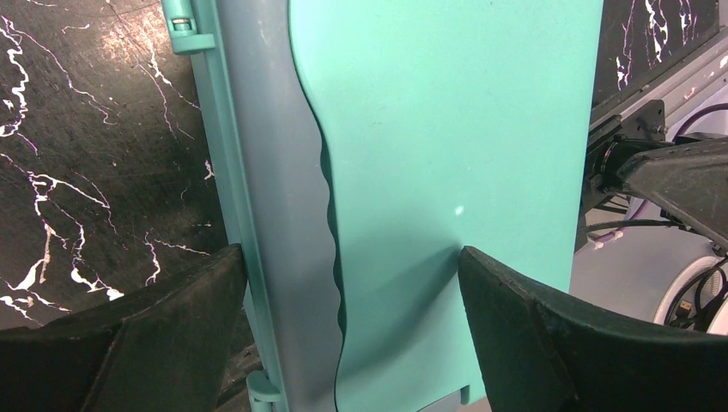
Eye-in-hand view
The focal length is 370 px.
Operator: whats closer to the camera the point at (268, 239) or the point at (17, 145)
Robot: The point at (268, 239)
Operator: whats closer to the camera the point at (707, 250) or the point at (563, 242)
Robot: The point at (563, 242)
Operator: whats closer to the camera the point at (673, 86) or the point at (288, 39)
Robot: The point at (288, 39)
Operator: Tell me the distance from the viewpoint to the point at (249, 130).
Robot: About 4.0 inches
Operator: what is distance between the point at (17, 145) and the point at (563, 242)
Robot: About 11.3 inches
